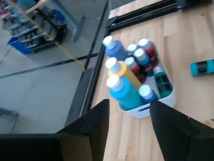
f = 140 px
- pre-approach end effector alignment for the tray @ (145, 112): right: 5.7cm, down: 13.5cm
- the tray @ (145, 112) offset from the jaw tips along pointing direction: 20.9cm
